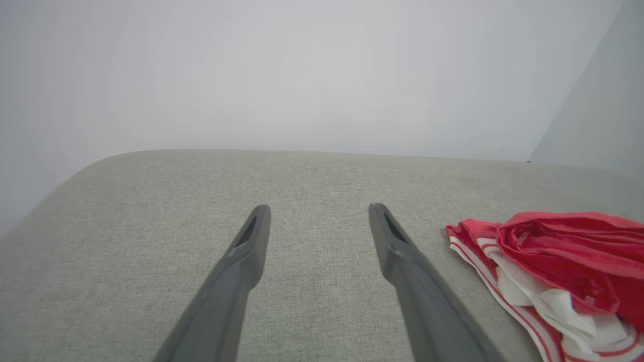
Identify the one closer to the camera: point x=558, y=265 or point x=278, y=122. Format: JSON
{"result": "point x=558, y=265"}
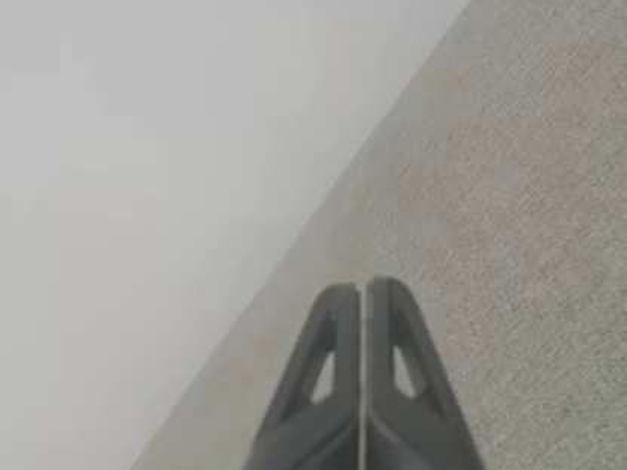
Identify the one closer to the camera: point x=201, y=62 or point x=189, y=458. Format: JSON
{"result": "point x=189, y=458"}
